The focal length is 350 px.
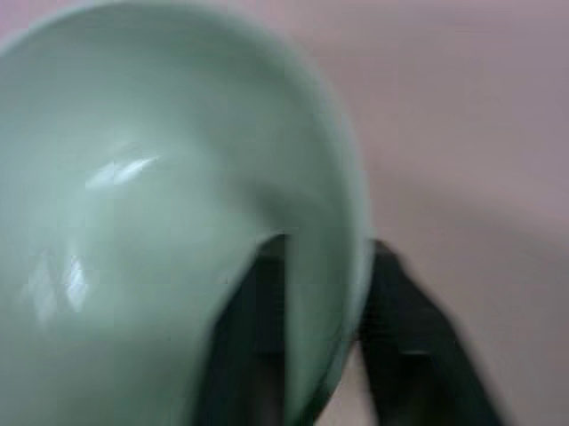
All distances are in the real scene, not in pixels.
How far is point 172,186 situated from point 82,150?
0.035 m

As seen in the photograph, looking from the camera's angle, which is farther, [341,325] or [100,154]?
[100,154]

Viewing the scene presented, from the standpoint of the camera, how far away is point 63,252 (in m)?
0.127

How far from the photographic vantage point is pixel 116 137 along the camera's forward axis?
12.4 cm

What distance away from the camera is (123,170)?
130 millimetres

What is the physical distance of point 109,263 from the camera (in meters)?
0.128

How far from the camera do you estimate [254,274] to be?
0.073 meters

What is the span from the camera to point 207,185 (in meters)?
0.123

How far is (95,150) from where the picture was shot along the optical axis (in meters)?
0.126

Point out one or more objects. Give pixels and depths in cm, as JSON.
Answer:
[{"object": "green bowl", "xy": [159, 221], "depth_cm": 12.8}]

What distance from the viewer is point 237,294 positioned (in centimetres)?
7.0

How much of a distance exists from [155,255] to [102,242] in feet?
0.069

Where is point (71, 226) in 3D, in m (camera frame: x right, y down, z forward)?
(-0.079, 0.004, 0.129)

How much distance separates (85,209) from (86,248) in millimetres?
14

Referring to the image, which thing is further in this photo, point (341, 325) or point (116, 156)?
point (116, 156)

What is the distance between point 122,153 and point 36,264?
0.165 ft

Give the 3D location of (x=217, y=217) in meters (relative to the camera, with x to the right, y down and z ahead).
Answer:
(-0.024, 0.001, 0.123)
